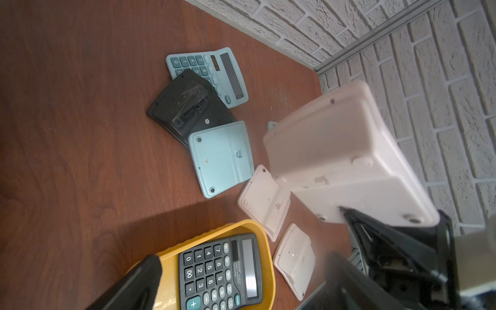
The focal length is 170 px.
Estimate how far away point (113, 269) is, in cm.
23.7
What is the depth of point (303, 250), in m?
0.448
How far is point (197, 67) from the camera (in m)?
0.354
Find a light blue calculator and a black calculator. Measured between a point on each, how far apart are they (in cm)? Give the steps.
Light blue calculator: pixel (219, 145), depth ~ 33.8 cm
Black calculator: pixel (221, 265), depth ~ 30.6 cm
Gap across the image ~ 19.9 cm
Depth gap = 33.8 - 30.6 = 3.2 cm
Total distance = sqrt(gap across the image**2 + depth gap**2) = sqrt(19.9**2 + 3.2**2) = 20.2 cm
